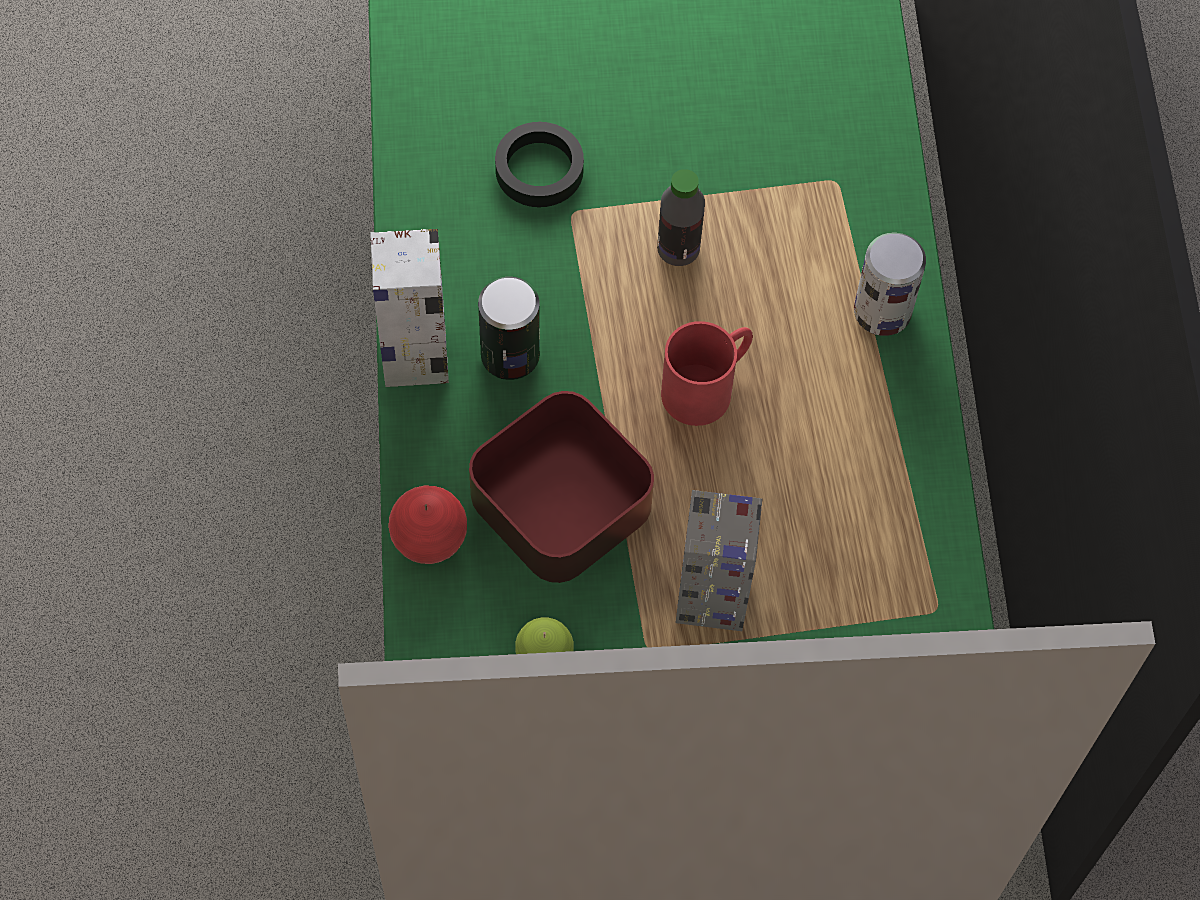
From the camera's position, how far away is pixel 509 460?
8.467 feet

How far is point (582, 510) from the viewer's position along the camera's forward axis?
2556 millimetres

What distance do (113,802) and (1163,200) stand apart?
1654 millimetres

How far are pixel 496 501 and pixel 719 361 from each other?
0.964 feet

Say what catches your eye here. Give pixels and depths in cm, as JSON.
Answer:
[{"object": "mug", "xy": [701, 371], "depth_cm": 263.4}, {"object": "can", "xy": [509, 327], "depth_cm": 252.2}]

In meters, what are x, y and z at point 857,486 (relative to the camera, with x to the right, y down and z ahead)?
(0.282, 0.040, 2.579)

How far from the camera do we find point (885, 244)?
2.575 meters

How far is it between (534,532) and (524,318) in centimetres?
23.1

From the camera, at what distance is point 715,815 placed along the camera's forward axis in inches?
89.34

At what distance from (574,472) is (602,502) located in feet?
0.155

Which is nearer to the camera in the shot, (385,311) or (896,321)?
(385,311)

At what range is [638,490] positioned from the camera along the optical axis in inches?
101.09

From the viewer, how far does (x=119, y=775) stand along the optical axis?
3.289 m

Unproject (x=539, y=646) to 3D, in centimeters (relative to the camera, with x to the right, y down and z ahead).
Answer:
(-6.2, 20.3, 242.8)

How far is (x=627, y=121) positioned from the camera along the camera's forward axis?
278.8 cm

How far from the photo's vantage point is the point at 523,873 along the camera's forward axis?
7.879 feet

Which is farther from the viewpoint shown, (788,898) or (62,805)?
(62,805)

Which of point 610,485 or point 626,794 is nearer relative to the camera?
point 626,794
